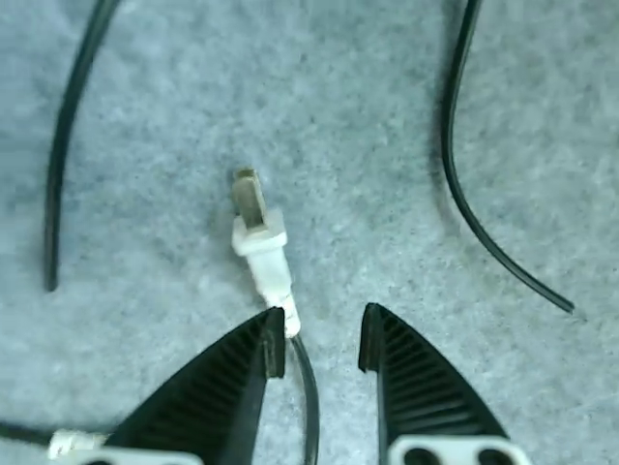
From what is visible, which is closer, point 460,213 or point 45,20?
point 45,20

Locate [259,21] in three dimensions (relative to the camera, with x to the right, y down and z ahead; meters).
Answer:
(-0.019, -0.064, 0.134)

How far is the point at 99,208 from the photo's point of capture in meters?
0.144

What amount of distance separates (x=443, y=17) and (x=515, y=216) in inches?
3.13

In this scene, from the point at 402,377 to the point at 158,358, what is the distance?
10.8 centimetres

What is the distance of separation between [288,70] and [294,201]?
0.143ft

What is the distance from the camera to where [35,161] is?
0.136 m

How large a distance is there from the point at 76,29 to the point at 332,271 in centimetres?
11.3

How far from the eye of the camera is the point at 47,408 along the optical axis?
166 millimetres

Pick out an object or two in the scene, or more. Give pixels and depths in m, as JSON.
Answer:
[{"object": "two-prong plug", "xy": [261, 247], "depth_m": 0.150}]

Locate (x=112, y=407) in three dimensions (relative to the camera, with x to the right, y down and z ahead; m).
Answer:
(-0.082, 0.068, 0.171)

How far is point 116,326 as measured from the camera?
160 millimetres

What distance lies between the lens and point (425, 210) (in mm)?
166

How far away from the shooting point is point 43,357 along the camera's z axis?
0.522 ft

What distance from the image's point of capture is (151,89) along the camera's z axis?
135 mm

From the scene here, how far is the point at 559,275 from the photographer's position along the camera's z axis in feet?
0.612

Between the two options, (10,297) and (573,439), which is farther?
(573,439)

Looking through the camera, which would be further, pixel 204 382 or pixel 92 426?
pixel 92 426
